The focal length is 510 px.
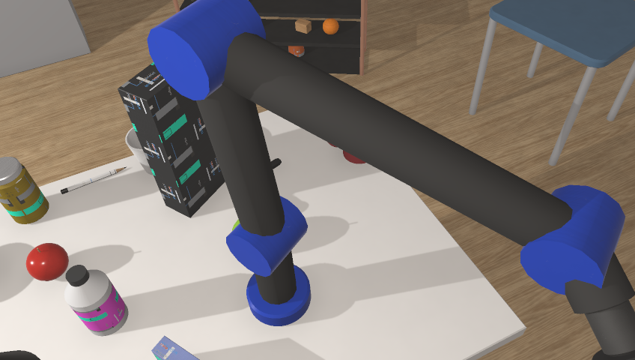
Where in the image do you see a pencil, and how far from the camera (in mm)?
(90, 181), 1063 mm

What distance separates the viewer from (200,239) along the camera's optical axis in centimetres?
95.8

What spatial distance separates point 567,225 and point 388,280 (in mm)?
413

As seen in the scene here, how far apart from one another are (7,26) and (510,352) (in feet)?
7.911

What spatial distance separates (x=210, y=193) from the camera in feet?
3.355

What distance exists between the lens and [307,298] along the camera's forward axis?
32.62 inches

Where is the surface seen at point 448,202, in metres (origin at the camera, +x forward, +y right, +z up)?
(0.524, 0.134, -0.023)

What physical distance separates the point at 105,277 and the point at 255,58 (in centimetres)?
48.5

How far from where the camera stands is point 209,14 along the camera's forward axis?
48.6cm

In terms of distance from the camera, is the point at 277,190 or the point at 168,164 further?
the point at 168,164

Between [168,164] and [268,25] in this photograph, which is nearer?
[168,164]

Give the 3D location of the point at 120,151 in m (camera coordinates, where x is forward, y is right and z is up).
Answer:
(2.038, -0.786, 0.112)

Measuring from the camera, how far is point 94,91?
2.314 metres

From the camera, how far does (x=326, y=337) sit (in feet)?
2.677

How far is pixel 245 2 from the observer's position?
508 millimetres

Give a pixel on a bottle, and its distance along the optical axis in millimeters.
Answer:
(95, 300), 769 millimeters

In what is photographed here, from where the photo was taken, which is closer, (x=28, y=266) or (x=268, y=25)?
(x=28, y=266)

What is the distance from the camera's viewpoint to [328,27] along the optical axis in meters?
2.214

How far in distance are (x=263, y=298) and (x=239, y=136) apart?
35.2cm
